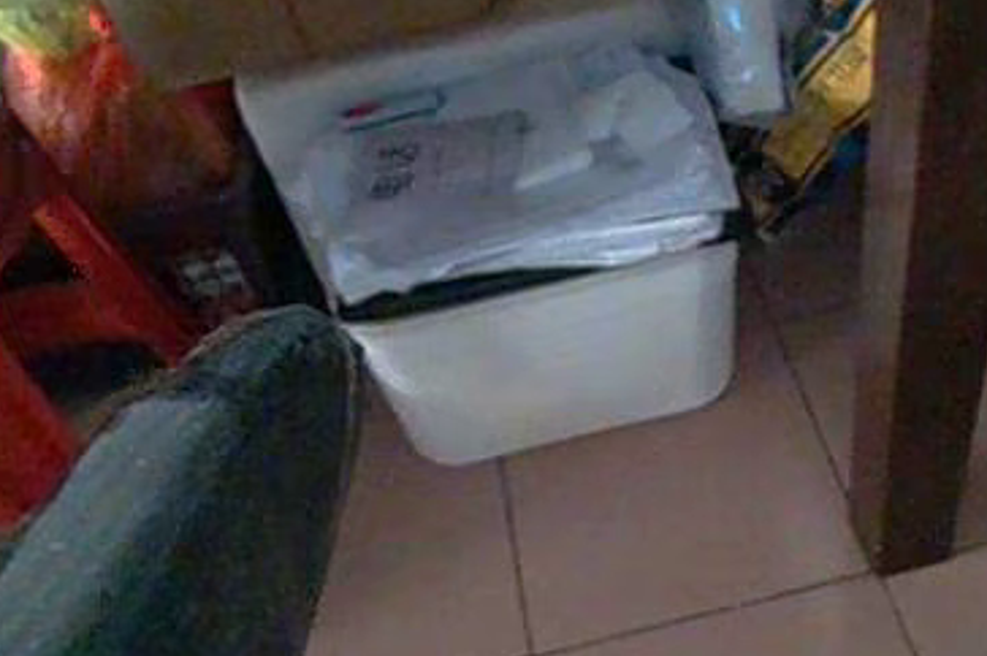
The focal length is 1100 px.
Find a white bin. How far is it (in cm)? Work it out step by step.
Location: (532, 313)
Edge pixels: (382, 397), (733, 325)
Apparent size = sqrt((733 - 382)^2 + (397 - 325)^2) = 358 px
Actual size: about 29.9 cm
Distance = focal length * actual size / apparent size = 1100 * 29.9 / 358 = 91.9 cm
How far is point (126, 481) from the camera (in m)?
0.07
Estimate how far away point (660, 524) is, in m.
0.91
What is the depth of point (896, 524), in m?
0.81
